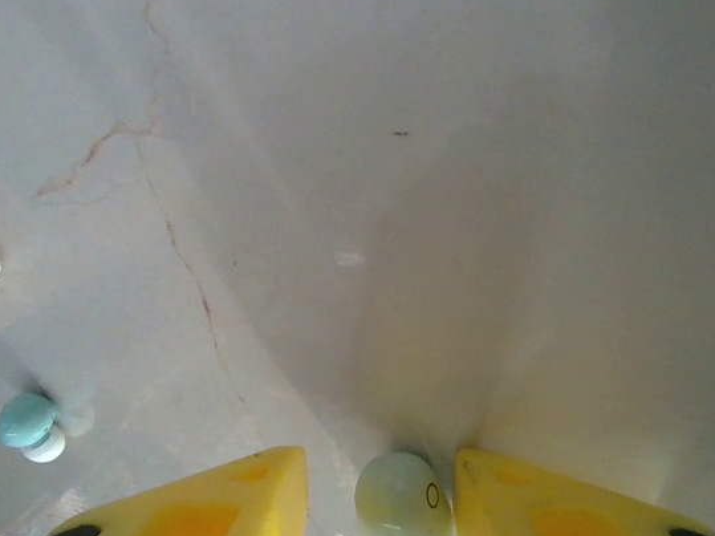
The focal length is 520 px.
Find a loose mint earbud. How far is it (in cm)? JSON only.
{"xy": [403, 508], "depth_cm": 8.5}
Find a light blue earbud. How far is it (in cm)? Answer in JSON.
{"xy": [25, 421], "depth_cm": 15.3}
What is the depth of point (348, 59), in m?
0.063
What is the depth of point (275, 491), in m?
0.072
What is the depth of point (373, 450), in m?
0.100
